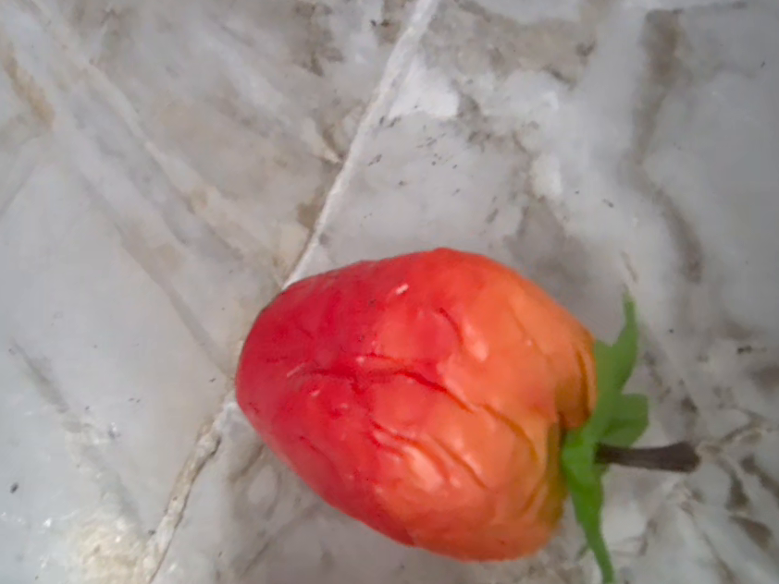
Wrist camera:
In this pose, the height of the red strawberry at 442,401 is 47 mm.
